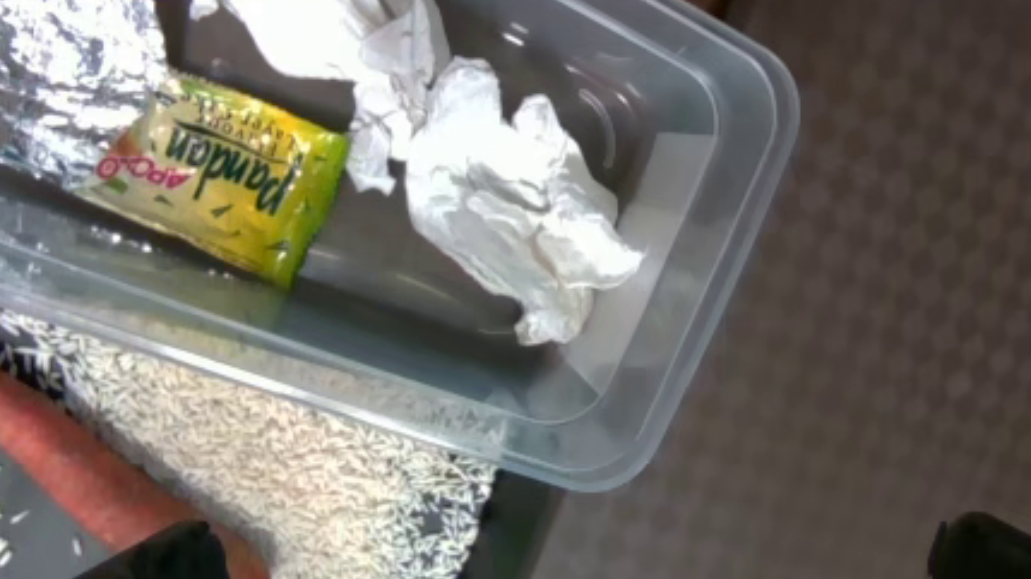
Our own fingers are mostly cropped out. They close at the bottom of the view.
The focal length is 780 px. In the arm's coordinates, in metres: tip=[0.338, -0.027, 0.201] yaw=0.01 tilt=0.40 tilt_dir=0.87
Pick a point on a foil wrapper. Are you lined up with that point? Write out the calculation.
Foil wrapper: pixel (44, 68)
Where the gripper would land: (428, 288)
Offset right in the picture: about -0.117 m
Offset up in the picture: about 0.075 m
Picture right, in the arm's axes = (cos(yaw), sin(yaw)) = (cos(0.01), sin(0.01)) = (1.000, 0.010)
Picture up, in the arm's axes = (-sin(yaw), cos(yaw)) = (-0.010, 1.000)
Move = offset right * picture right + offset up * picture up = -0.117 * (1.000, 0.010) + 0.075 * (-0.010, 1.000) = (-0.118, 0.074) m
Goal = tip + move = (0.338, -0.027) + (-0.118, 0.074) = (0.220, 0.047) m
Length of the move = sqrt((-0.118)^2 + 0.074^2) = 0.139 m
Lined up (within 0.02 m)? 0.139 >= 0.02, so no
